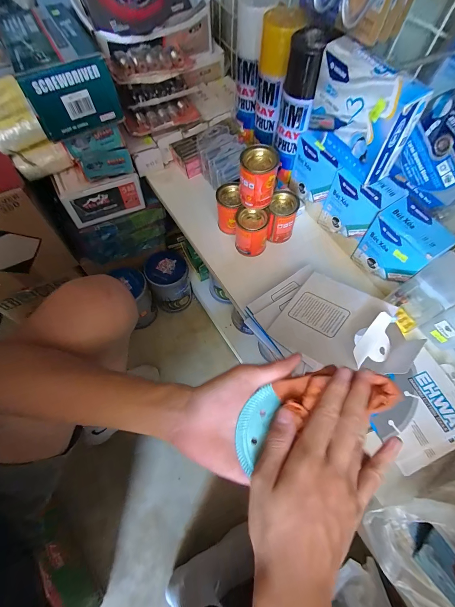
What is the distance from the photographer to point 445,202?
1.206ft

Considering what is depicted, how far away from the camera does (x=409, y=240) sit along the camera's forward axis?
0.359 metres

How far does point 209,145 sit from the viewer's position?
514 millimetres

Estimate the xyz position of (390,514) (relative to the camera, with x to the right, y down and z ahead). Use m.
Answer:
(0.183, 0.241, 0.267)

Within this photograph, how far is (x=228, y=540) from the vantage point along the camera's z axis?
1.722 feet

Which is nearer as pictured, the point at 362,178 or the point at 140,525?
the point at 362,178

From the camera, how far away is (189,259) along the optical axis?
31.03 inches

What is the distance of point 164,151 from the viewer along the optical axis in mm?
559

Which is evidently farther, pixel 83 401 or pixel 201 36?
pixel 201 36

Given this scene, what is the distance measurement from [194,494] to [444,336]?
23.92 inches

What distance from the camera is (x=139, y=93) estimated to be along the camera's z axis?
19.68 inches

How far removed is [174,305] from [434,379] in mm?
633

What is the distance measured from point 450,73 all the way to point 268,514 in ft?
1.614

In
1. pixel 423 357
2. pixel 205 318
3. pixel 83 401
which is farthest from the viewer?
pixel 205 318

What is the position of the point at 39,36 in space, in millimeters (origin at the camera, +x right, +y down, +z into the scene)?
(-287, -400, 444)

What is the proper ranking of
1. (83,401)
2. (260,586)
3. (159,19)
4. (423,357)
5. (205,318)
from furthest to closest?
(205,318), (159,19), (423,357), (83,401), (260,586)

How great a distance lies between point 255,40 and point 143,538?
0.978m

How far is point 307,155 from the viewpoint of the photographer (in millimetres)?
457

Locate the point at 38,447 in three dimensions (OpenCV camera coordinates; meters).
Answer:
(-0.240, 0.186, 0.308)

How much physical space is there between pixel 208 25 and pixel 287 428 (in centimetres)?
71.9

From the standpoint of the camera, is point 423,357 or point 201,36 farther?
point 201,36

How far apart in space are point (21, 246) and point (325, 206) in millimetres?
586

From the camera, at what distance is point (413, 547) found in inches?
11.13
